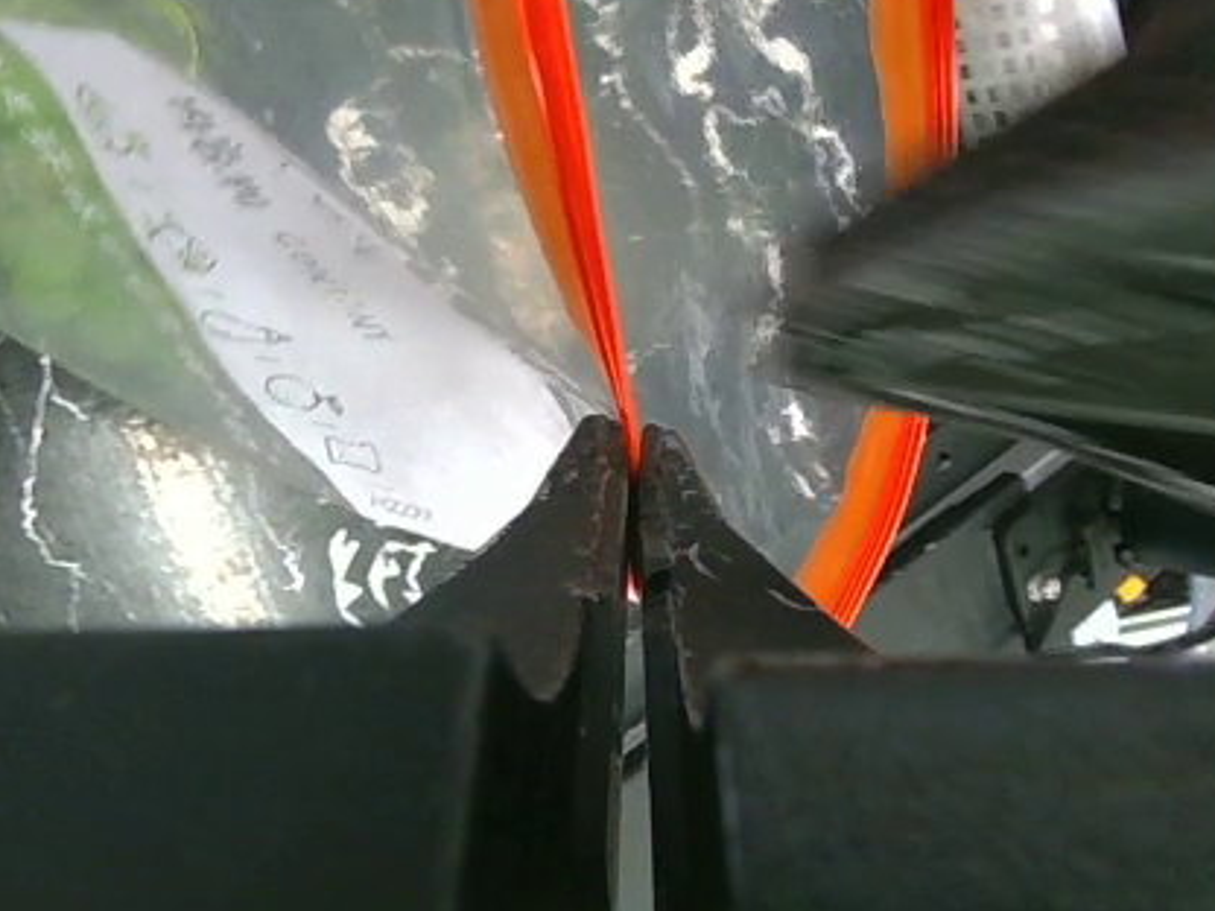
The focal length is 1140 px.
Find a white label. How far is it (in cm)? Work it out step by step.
Pixel: (401, 398)
Edge pixels: (201, 333), (325, 193)
Apparent size = √((325 − 201)² + (333 − 193)²) = 187 px
Real size ≈ 5.3 cm
Depth = focal length × real size ÷ apparent size = 1140 × 5.3 ÷ 187 = 32.3 cm
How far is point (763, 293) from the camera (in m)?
0.432
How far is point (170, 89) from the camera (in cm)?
30.8
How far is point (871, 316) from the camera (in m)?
0.105
